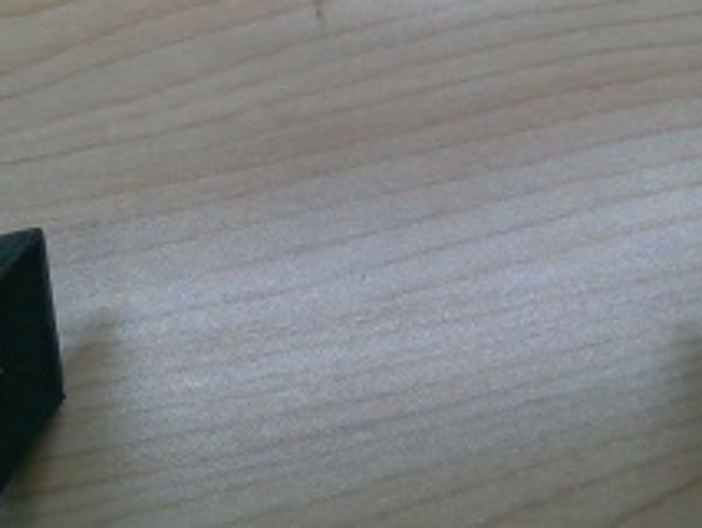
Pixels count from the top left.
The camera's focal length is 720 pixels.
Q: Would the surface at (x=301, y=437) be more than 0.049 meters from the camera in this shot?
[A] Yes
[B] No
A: A
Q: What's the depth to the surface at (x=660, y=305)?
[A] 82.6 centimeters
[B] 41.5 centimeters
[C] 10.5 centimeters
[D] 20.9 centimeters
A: C
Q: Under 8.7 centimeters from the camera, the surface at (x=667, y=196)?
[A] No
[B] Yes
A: A
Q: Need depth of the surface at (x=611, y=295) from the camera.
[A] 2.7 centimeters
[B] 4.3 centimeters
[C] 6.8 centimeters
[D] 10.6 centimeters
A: D
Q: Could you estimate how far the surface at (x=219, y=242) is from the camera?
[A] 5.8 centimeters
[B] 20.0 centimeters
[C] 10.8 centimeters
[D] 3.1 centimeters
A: C
